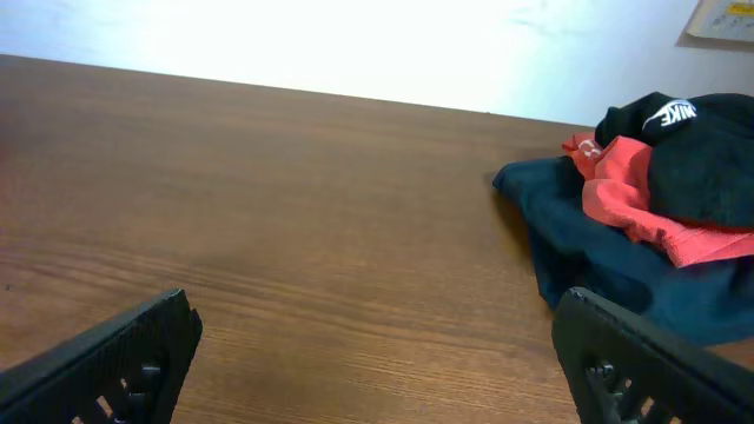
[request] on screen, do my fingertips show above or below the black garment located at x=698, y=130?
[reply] In the camera image, the fingertips are below the black garment located at x=698, y=130.
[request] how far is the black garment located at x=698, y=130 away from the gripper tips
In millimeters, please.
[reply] The fingertips are 336 mm from the black garment located at x=698, y=130.
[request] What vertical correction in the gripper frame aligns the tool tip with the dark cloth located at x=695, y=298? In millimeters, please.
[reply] The up/down move of the end effector in its own frame that lines it up with the dark cloth located at x=695, y=298 is 87 mm down.
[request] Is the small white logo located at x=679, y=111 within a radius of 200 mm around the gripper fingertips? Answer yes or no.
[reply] No.
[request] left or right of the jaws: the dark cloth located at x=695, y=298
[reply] Right for the dark cloth located at x=695, y=298.
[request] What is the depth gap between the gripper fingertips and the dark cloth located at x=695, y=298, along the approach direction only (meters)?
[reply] The dark cloth located at x=695, y=298: 0.136 m.
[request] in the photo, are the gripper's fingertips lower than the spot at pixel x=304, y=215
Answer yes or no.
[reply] Yes.
